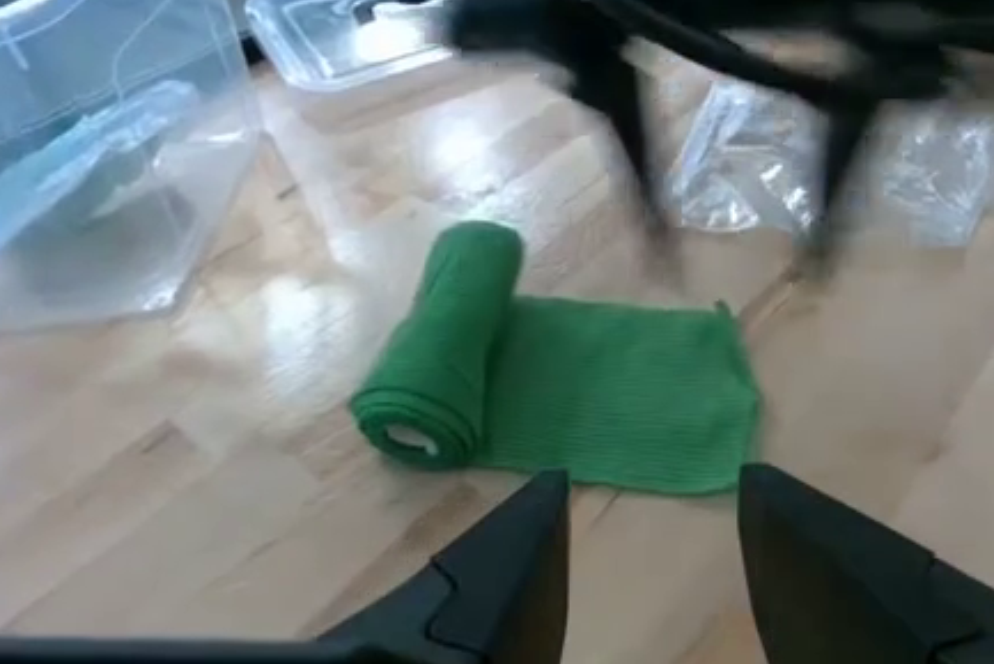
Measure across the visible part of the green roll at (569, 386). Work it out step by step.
Real span ≈ 14.4 cm
Opposite edges: (401, 325), (750, 453)
Apparent span = √((750 - 401)² + (453 - 325)²) = 372 px
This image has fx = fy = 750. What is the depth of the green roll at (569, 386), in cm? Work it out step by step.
Distance from the camera = focal length × real span / apparent span = 750 × 14.4 / 372 = 29.0 cm
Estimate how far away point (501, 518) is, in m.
0.09
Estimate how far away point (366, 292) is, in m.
0.37
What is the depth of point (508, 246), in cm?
34.0
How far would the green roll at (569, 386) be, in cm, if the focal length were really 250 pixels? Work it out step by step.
Distance from the camera = focal length × real span / apparent span = 250 × 14.4 / 372 = 9.7 cm
